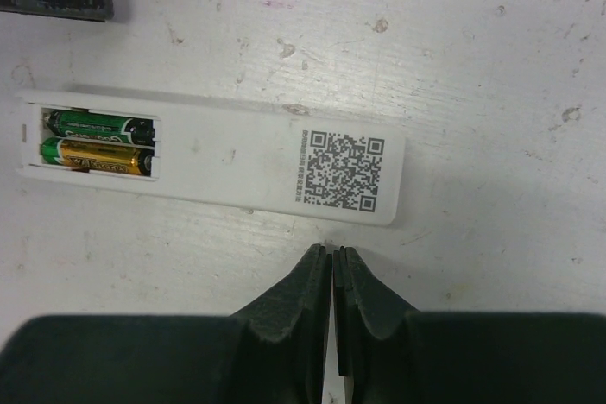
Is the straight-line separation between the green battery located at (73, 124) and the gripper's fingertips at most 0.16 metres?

yep

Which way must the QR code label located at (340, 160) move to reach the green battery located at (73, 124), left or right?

left

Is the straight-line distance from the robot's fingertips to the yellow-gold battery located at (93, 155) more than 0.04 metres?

yep

